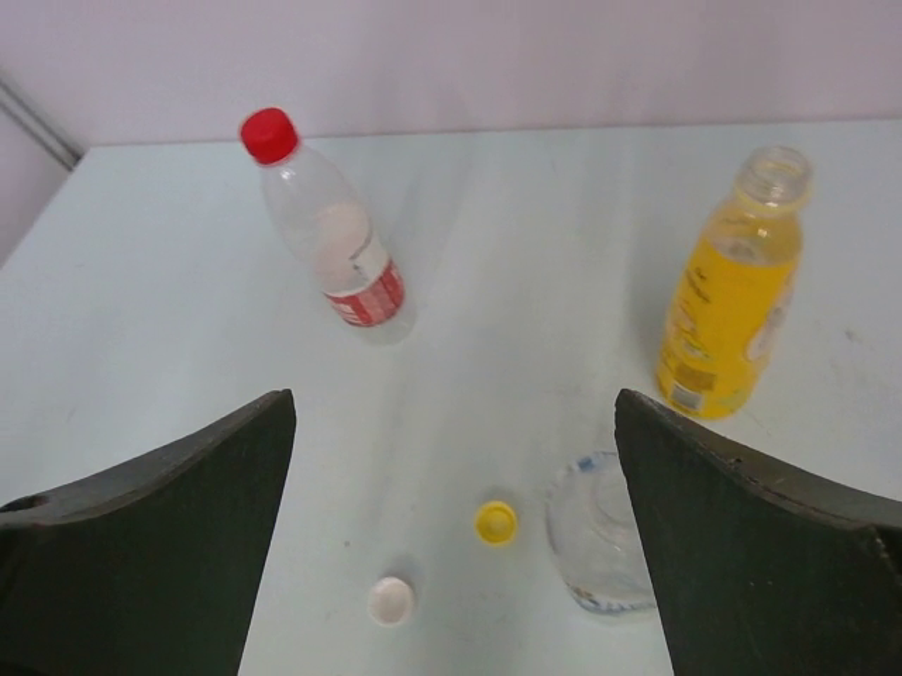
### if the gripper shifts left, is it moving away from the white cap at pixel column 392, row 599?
Nope

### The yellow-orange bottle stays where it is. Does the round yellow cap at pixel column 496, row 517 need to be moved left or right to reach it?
Right

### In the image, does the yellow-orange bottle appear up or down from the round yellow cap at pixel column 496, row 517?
Up

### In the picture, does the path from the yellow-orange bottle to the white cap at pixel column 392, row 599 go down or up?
Down

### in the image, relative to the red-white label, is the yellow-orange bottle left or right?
Right

